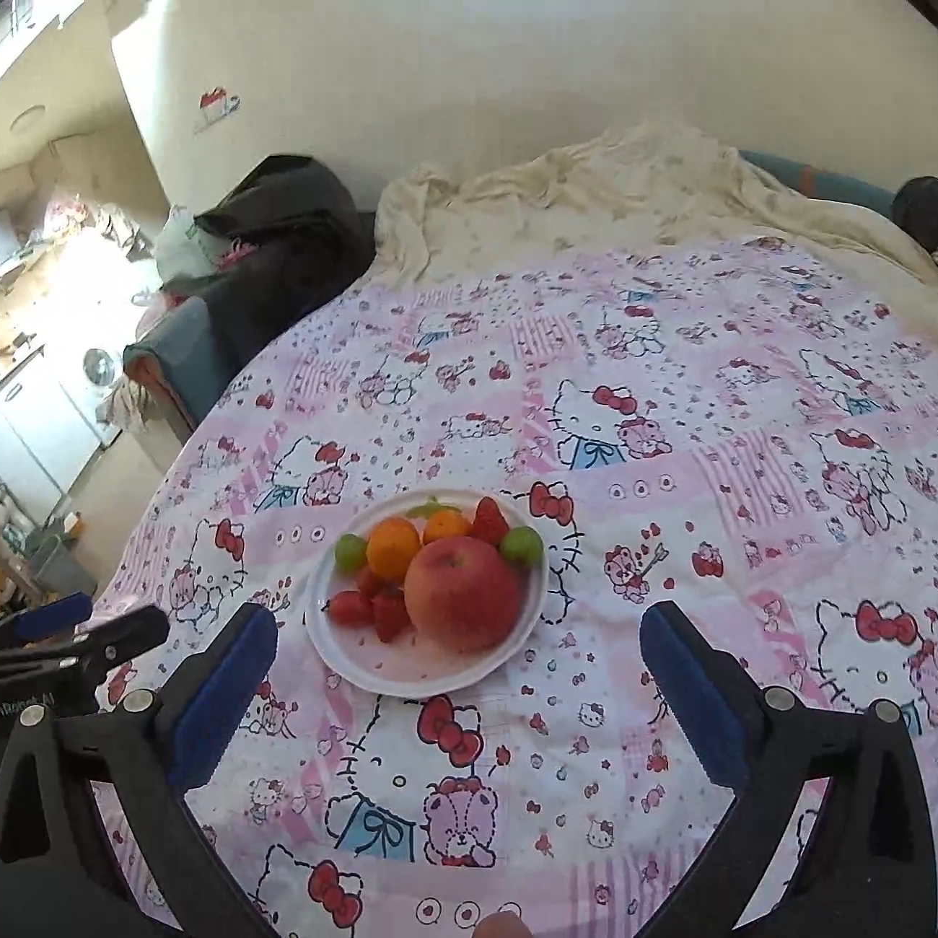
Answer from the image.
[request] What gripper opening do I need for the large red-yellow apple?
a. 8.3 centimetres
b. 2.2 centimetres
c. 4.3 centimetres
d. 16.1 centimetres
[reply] a
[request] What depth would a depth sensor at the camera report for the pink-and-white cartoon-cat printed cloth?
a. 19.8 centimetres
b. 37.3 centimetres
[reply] b
